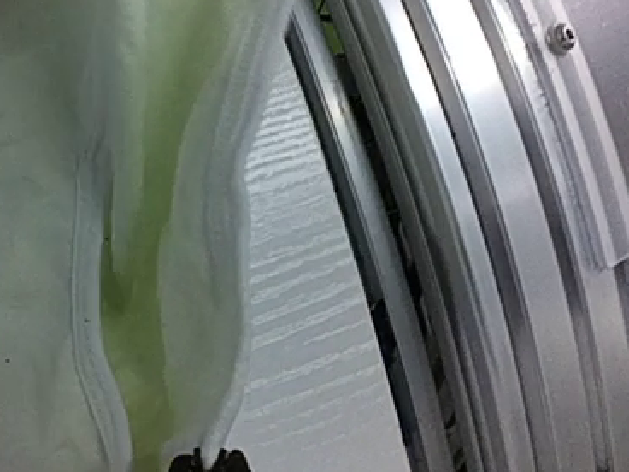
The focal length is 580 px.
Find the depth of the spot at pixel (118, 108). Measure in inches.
Roughly 5.1 in.
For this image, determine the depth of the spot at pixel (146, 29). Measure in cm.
It's 12.2 cm away.
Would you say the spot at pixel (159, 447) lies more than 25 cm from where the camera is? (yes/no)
no
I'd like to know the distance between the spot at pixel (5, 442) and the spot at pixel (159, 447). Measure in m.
That's roughly 0.041 m.
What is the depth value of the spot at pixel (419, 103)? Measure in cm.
About 17.6 cm from the camera.
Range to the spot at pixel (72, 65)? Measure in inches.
The camera is 5.4 in from the spot at pixel (72, 65).
